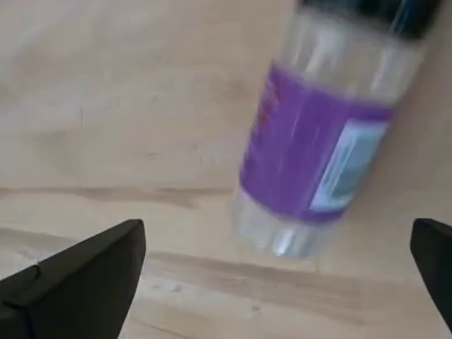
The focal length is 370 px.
Q: How far left or right, up or down, and forward or back must the fingertips move to reach the jar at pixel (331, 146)?
A: 0.019 m to the right; 0.021 m up; 0.020 m forward
